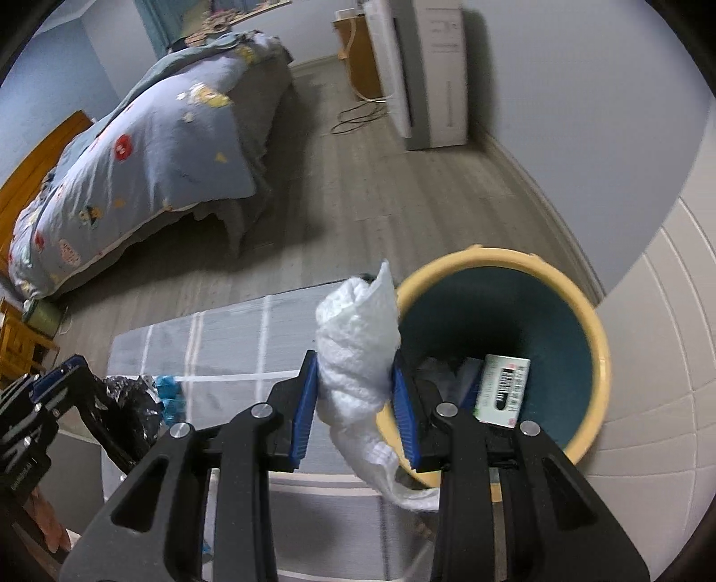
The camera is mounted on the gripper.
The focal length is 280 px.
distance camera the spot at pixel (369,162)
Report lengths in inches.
34.1 inches
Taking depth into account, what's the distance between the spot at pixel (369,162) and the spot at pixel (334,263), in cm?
43.8 centimeters
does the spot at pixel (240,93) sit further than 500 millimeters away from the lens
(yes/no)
yes
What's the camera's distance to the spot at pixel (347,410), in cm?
9.9 centimeters
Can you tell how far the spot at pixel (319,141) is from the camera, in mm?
1030 millimeters
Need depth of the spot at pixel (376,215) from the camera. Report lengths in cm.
72.1 centimeters
